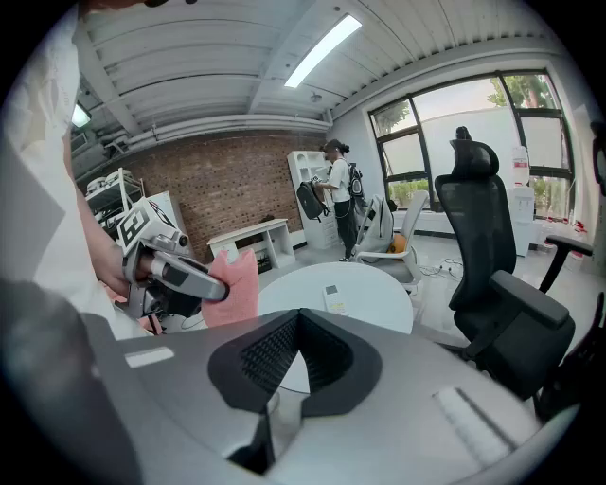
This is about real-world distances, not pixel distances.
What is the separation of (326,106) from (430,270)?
374.8 cm

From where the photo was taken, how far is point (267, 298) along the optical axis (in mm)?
469

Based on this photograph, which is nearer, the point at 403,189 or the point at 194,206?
the point at 194,206

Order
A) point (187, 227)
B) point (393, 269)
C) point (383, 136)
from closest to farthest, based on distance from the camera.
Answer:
point (393, 269) < point (187, 227) < point (383, 136)

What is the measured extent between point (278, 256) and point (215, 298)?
247.5 cm

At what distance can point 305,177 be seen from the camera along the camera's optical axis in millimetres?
2826

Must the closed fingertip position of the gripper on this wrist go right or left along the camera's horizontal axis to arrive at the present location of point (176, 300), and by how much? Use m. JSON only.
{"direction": "left", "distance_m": 0.159}

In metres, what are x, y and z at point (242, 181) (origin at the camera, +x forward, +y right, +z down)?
(2.417, -1.087, -1.059)

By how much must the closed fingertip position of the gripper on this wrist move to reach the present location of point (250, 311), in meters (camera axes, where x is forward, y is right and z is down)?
(0.061, -0.060, 0.041)

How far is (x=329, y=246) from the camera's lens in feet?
8.995

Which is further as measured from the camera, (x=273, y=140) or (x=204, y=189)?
(x=273, y=140)

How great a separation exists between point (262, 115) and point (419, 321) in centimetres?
351.1

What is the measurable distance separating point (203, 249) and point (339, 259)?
7.486ft

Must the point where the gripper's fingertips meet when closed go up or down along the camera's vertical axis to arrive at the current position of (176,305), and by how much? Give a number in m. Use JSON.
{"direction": "down", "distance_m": 0.036}

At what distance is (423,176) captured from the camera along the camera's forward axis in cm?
208.4

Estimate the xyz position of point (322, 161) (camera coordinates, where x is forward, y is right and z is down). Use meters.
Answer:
(2.981, 0.459, -1.749)

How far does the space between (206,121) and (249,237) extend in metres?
2.044

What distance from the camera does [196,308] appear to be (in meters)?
0.160

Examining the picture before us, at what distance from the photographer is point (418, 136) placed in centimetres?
187.0

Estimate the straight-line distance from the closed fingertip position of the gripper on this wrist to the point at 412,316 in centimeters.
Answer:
32.1

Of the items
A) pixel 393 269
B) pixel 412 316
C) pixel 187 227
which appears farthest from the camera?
pixel 187 227

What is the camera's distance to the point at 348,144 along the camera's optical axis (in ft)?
9.543

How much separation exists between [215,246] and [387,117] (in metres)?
3.982

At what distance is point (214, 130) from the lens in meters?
1.847

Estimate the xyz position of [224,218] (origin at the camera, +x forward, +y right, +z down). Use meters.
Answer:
(2.317, -1.351, -0.362)

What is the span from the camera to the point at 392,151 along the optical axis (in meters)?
2.426
